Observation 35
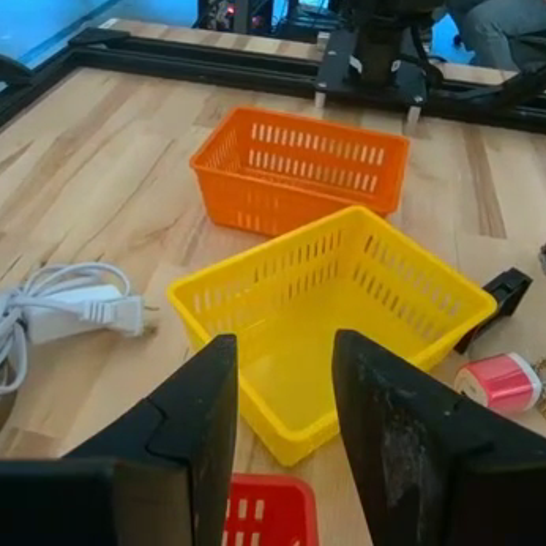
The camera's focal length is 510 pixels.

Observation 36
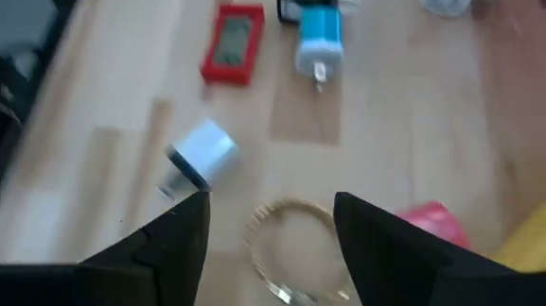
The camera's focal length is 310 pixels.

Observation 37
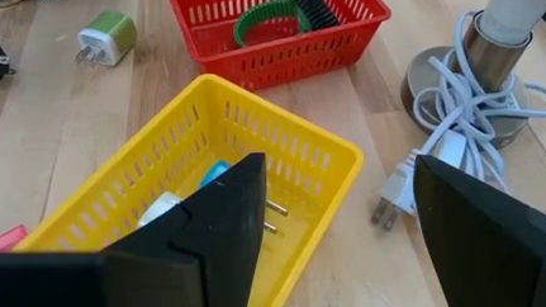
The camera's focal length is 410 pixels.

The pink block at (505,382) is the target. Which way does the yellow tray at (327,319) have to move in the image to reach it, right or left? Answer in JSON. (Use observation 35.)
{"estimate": "right"}

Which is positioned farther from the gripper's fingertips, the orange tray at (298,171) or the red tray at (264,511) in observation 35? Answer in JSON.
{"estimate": "orange tray"}

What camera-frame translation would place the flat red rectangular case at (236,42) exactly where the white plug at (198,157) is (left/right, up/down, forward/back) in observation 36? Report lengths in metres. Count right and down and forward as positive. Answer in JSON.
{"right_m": -0.021, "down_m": 0.082, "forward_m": -0.043}

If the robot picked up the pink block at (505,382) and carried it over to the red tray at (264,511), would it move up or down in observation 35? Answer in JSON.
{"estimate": "down"}

